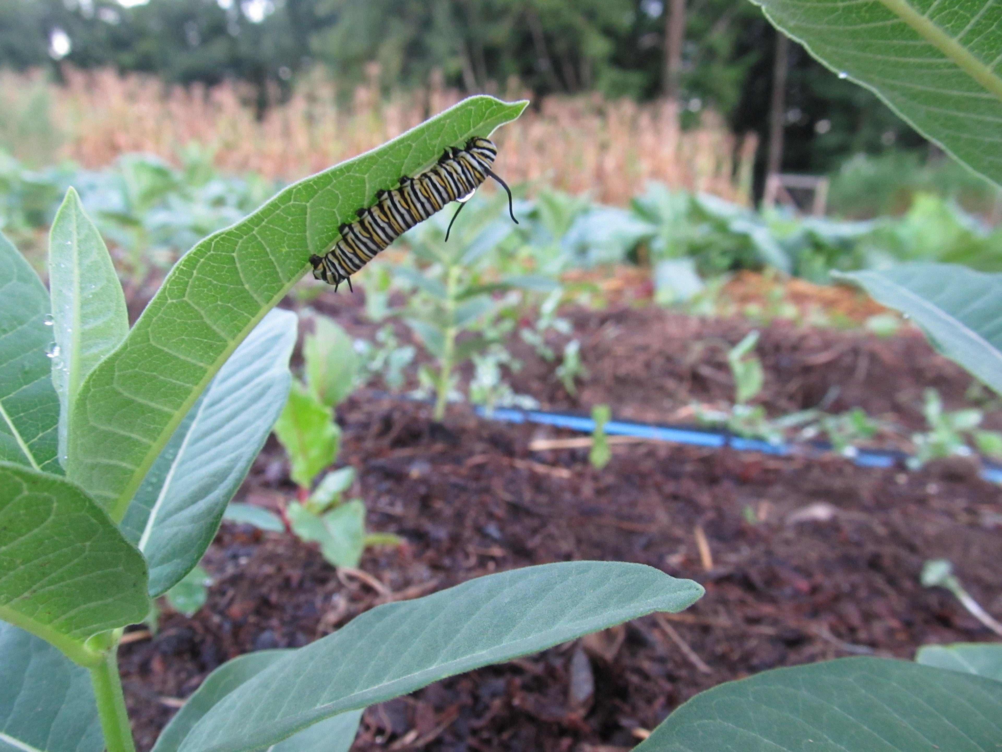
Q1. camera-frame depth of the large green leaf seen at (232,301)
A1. 15.1 centimetres

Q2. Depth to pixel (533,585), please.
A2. 14.8 centimetres

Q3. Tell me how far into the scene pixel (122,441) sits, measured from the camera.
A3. 15.6 centimetres

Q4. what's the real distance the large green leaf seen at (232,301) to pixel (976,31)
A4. 16.6 centimetres

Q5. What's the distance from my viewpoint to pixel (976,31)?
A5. 16.5 centimetres

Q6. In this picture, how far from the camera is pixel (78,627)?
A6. 15.2 centimetres

